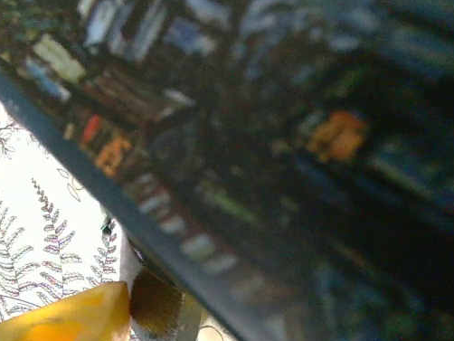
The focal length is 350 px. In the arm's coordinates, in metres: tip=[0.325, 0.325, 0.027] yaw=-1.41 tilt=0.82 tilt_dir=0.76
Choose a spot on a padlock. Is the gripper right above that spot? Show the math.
Padlock: pixel (153, 304)
Where the gripper would land: (185, 298)
Gap right in the picture ≈ -0.002 m
Gap up in the picture ≈ 0.000 m
Picture right, in the arm's axes = (cos(yaw), sin(yaw)) = (cos(-1.41), sin(-1.41)) = (0.160, -0.987)
Picture up, in the arm's axes = (-sin(yaw), cos(yaw)) = (0.987, 0.160)
Move = gap right * picture right + gap up * picture up = -0.002 * (0.160, -0.987) + 0.000 * (0.987, 0.160) = (0.000, 0.002) m
Target = tip + move = (0.325, 0.325) + (0.000, 0.002) = (0.325, 0.327) m
Length of the move = sqrt(0.000^2 + 0.002^2) = 0.002 m
Lined up (within 0.02 m)? 0.002 < 0.02, so yes
